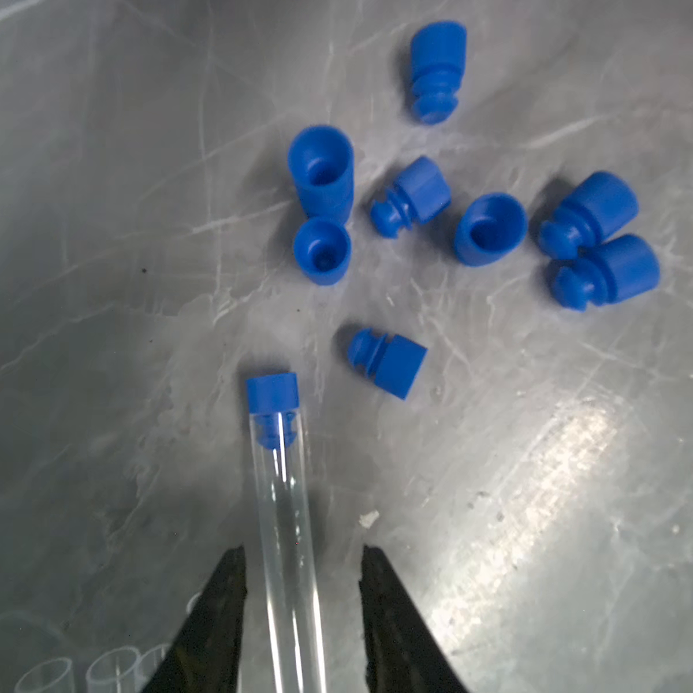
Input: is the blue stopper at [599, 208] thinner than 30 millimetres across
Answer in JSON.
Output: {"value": true}
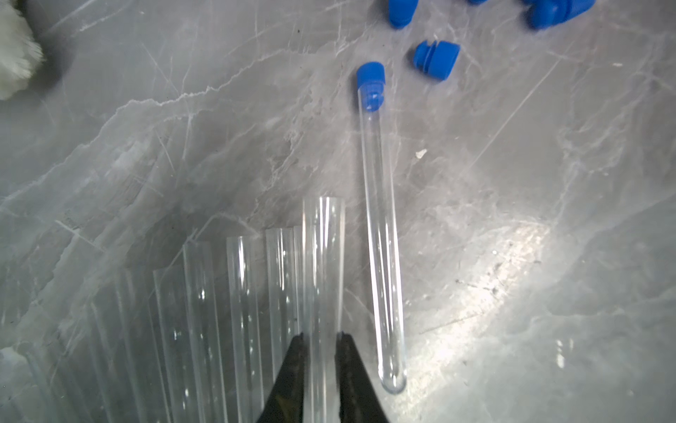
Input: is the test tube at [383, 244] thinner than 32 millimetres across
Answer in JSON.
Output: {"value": true}
